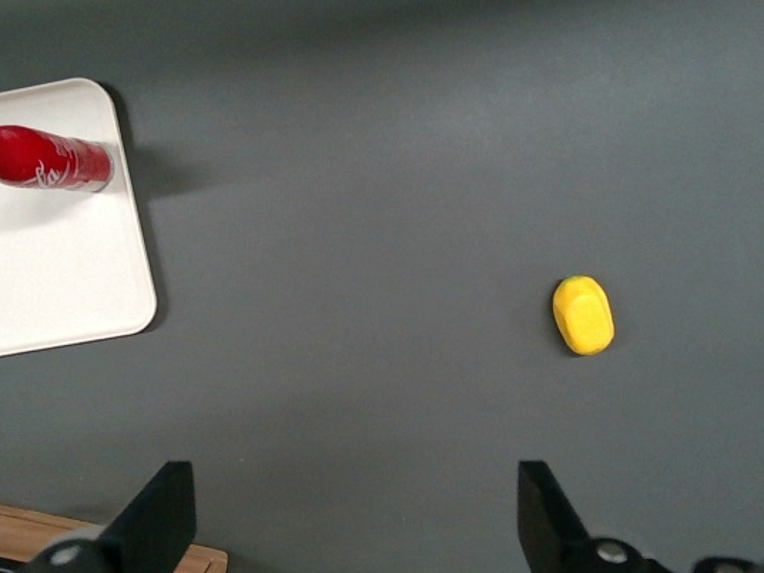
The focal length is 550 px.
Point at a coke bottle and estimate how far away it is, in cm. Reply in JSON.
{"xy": [24, 158], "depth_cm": 44.7}
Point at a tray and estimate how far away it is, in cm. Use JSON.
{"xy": [23, 268], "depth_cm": 58.5}
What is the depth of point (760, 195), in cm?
55.5
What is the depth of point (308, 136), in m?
0.561
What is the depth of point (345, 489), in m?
0.604
